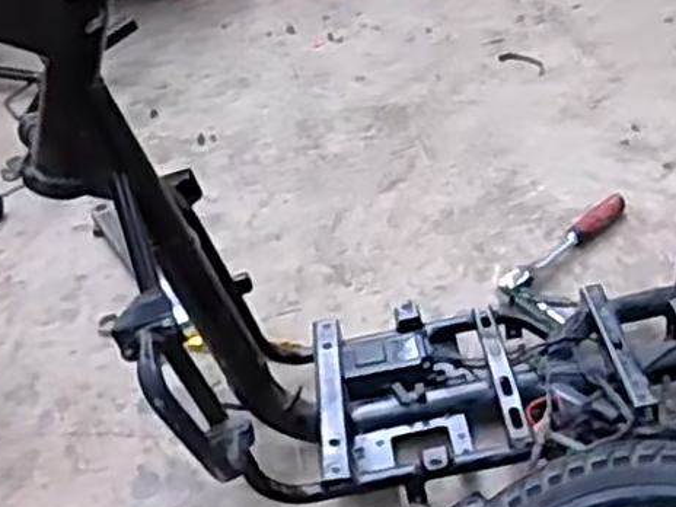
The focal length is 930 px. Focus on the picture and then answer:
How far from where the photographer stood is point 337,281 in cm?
118.1

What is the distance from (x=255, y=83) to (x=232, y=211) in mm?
353

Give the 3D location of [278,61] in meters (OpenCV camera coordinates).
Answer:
(-0.101, -0.336, 1.638)

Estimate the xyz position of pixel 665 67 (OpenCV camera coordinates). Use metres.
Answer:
(0.533, -0.303, 1.479)

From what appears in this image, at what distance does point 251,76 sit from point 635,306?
84.8 centimetres

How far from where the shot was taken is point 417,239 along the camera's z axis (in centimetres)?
122.7

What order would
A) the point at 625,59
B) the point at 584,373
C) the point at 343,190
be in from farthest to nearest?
the point at 625,59, the point at 343,190, the point at 584,373

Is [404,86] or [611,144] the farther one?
[404,86]

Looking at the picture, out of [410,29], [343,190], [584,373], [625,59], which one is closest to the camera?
[584,373]

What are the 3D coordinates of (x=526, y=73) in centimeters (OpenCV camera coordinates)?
(31.4, -29.8, 152.1)

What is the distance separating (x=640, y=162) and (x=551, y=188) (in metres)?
0.137

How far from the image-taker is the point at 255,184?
4.474 feet

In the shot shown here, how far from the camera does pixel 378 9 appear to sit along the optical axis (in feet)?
5.822

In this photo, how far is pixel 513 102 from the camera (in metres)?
1.459

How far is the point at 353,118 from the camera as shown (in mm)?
1473

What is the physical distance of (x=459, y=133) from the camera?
1408 mm

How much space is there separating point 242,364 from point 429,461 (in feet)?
0.658

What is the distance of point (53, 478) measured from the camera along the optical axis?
3.239 feet

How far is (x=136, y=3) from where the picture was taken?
6.217 ft

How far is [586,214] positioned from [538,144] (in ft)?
0.714

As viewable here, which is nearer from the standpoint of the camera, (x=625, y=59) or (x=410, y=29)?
(x=625, y=59)

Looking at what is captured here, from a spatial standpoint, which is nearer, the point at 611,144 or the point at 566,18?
the point at 611,144

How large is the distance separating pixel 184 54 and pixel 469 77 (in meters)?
0.535
